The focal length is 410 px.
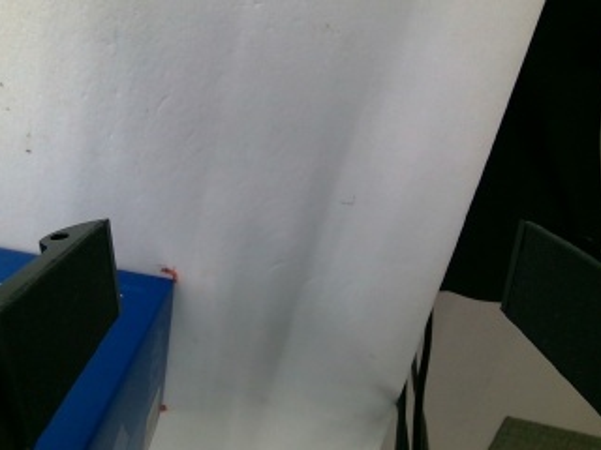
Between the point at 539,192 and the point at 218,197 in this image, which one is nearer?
the point at 218,197

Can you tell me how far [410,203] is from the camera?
0.686 ft

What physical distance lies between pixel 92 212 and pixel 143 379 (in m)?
0.09

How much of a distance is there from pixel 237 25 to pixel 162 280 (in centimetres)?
13.2

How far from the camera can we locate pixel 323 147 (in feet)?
0.65

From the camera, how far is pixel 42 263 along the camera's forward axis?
7.0cm

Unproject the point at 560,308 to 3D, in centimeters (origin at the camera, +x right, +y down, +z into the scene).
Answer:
(5.3, 1.7, 8.6)

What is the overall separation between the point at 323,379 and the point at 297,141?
143 millimetres

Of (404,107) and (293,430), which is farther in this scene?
(293,430)

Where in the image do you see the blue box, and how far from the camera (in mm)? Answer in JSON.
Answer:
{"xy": [119, 374], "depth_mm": 148}

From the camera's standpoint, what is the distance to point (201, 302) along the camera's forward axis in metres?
0.22

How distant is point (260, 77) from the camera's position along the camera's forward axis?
7.26 inches

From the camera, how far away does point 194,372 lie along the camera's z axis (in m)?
0.24

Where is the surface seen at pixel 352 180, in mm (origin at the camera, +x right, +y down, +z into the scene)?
(25, -22, 204)

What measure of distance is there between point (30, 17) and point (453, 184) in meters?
0.21

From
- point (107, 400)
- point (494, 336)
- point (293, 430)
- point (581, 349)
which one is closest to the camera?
point (581, 349)

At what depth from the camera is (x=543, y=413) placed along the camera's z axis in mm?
1069

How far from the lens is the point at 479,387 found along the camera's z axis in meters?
1.04
